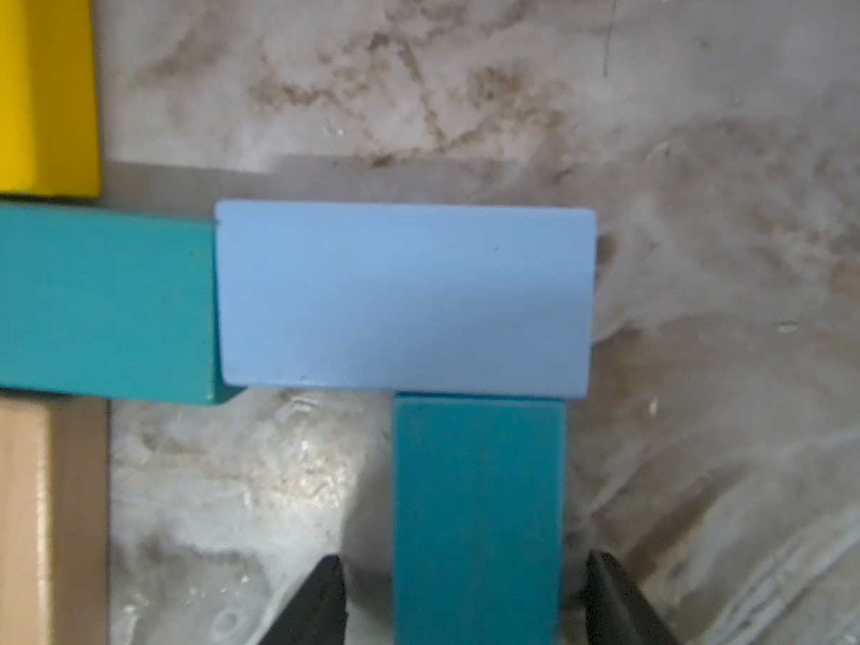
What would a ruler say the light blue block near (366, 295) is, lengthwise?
It's 2.3 in long.
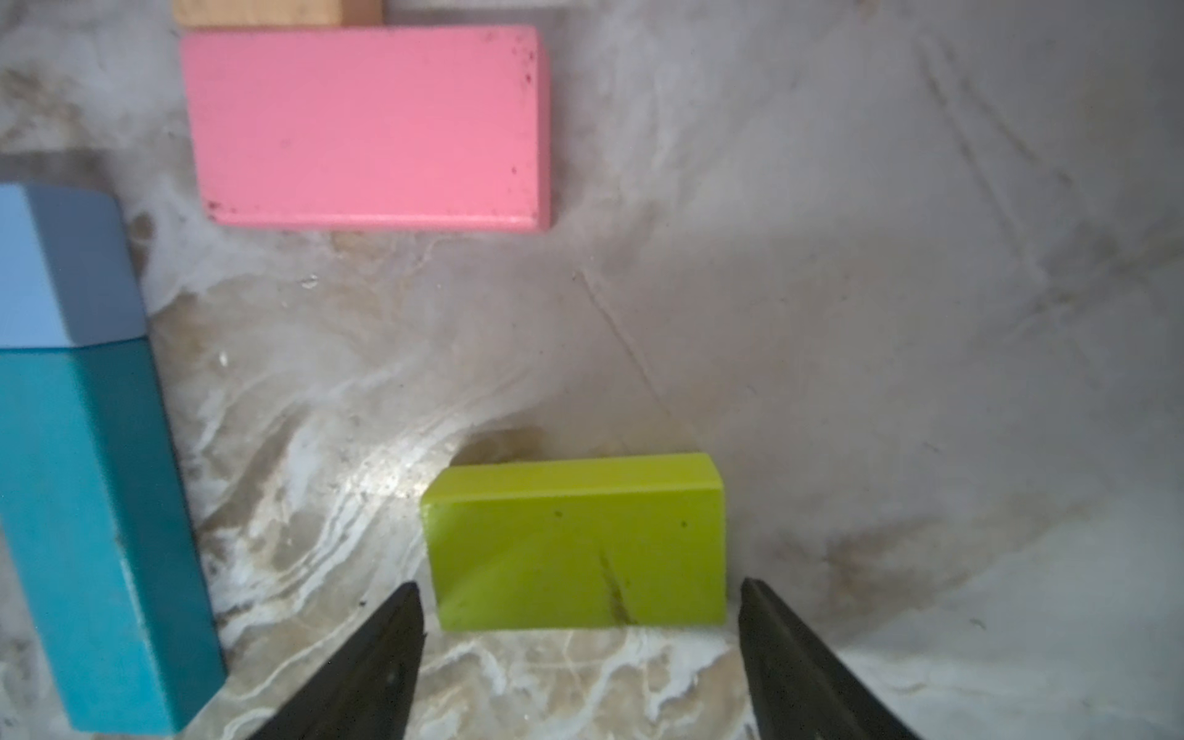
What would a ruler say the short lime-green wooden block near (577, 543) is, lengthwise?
It's 2.3 in long.
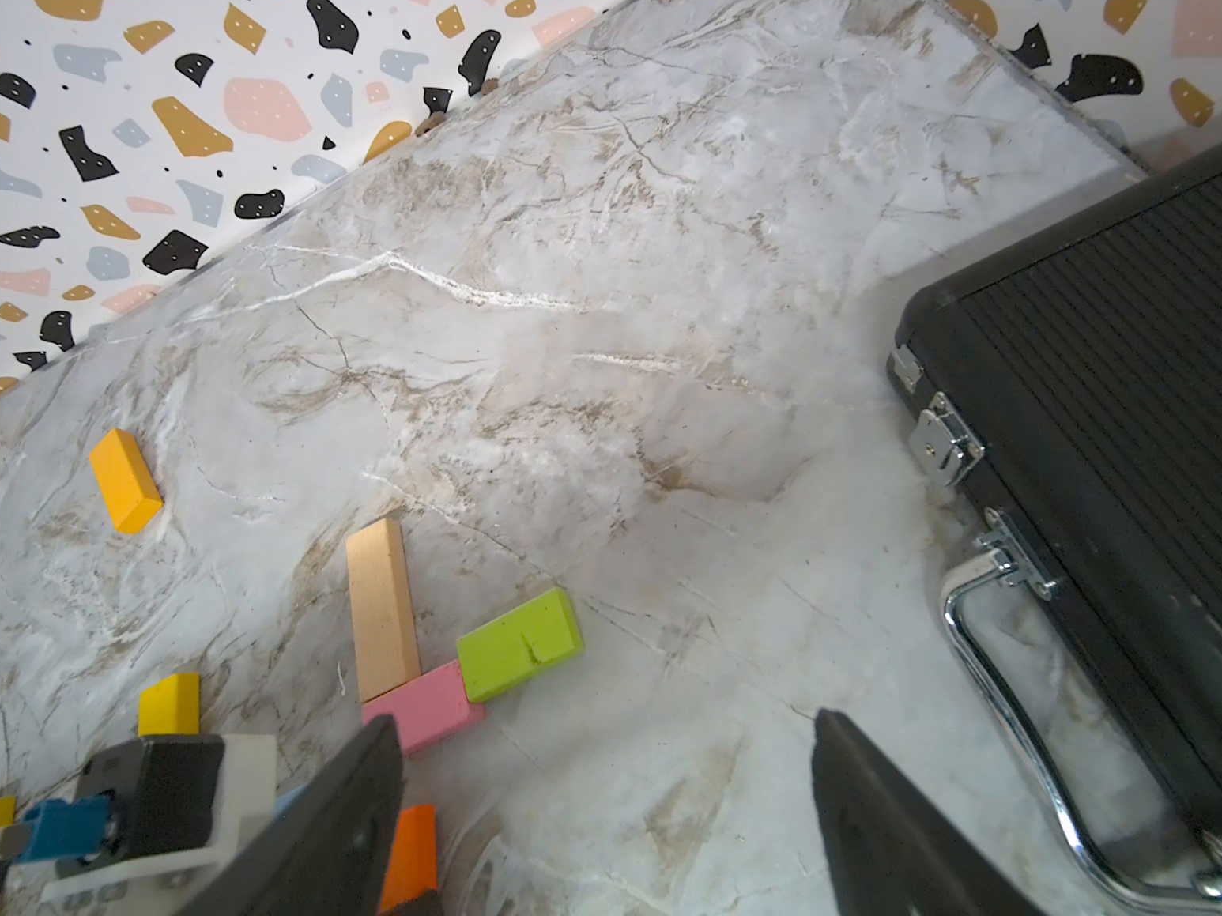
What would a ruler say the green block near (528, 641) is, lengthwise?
It's 2.5 in long.
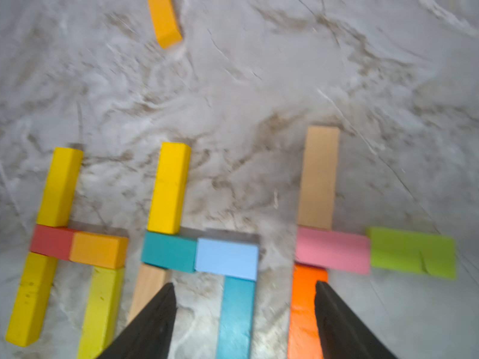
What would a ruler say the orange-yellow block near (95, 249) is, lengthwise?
It's 2.5 in long.
